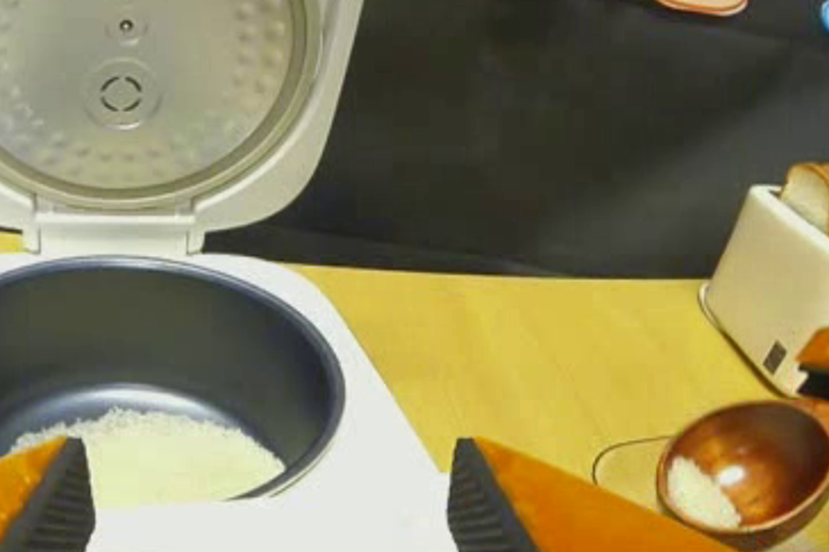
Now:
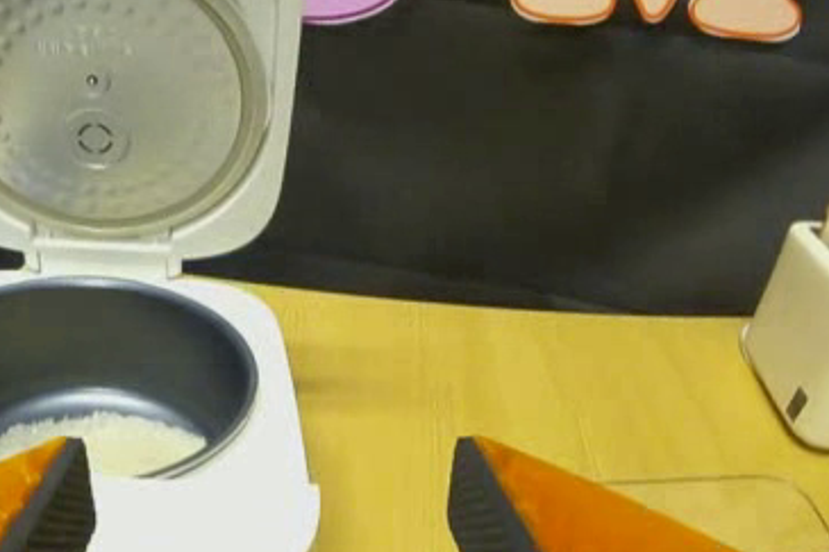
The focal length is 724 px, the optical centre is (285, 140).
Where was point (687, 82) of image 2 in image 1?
[640, 51]
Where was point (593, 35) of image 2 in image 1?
[556, 2]
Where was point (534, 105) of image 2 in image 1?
[495, 70]
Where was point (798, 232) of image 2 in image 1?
[758, 195]
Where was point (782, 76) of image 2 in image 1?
[728, 48]
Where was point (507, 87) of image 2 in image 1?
[470, 51]
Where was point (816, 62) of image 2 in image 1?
[760, 36]
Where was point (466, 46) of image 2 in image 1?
[429, 9]
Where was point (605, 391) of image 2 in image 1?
[588, 353]
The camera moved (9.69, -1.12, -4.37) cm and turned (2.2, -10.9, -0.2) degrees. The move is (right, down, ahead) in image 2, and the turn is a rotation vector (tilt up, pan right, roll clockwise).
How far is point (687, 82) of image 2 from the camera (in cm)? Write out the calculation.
In image 1: (640, 51)
Lens distortion: too large to triangulate
Depth ~ 69.1 cm
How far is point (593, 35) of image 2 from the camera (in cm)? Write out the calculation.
In image 1: (556, 2)
Lens distortion: too large to triangulate
Depth ~ 70.5 cm
